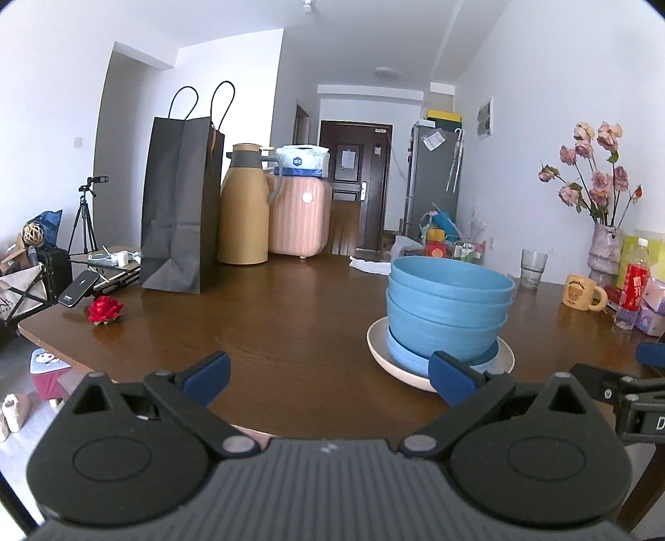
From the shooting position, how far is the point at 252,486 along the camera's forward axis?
4.5 centimetres

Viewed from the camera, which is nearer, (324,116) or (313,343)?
(313,343)

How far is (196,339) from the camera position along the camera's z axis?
15.55 inches

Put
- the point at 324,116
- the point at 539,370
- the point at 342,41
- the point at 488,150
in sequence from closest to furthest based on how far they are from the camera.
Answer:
1. the point at 539,370
2. the point at 488,150
3. the point at 342,41
4. the point at 324,116

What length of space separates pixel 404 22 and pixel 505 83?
1.238 meters

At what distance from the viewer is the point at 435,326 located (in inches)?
11.52

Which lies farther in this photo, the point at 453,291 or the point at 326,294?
the point at 326,294

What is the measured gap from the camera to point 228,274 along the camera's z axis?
2.262 ft

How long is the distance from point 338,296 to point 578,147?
2.790ft

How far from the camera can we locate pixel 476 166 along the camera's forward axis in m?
2.587

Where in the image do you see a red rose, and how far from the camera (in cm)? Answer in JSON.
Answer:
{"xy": [104, 310], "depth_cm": 37.6}

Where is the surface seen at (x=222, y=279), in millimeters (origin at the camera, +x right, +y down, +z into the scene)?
(-233, 4, 650)

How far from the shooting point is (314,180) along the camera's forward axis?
83.7 cm

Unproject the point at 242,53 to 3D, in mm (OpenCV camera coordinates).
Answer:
(-972, -2506, 2701)

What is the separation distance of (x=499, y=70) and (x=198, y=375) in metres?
2.802

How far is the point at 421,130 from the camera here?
3136 mm

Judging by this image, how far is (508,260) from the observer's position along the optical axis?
1.785 meters

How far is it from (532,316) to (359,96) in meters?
5.069

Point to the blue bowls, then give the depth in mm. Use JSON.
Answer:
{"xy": [449, 308], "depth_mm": 283}
